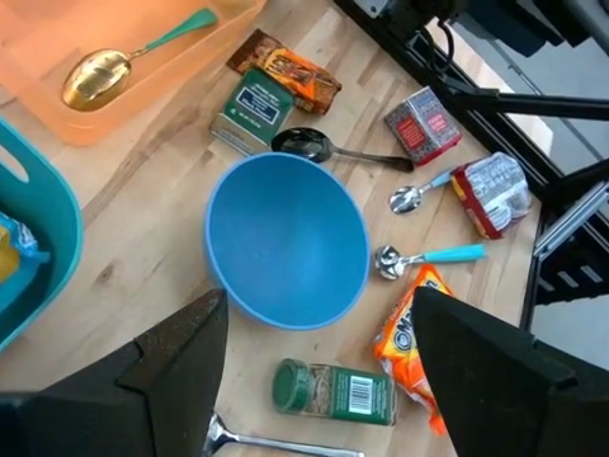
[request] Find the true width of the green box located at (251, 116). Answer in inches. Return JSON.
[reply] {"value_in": 2.3}
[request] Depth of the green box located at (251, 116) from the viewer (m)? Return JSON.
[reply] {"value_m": 0.403}
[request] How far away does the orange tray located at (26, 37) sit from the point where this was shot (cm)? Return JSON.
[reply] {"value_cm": 35.3}
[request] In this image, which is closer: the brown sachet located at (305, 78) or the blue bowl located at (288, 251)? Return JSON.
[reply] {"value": "blue bowl"}
